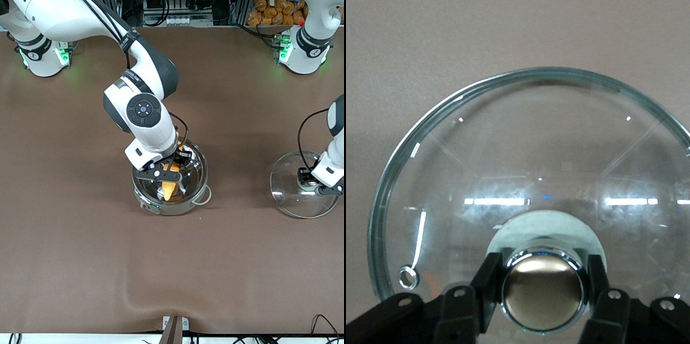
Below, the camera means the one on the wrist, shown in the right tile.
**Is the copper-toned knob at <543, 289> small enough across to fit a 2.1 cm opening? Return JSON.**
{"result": false}

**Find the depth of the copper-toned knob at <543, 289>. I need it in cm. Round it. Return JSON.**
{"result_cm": 13}

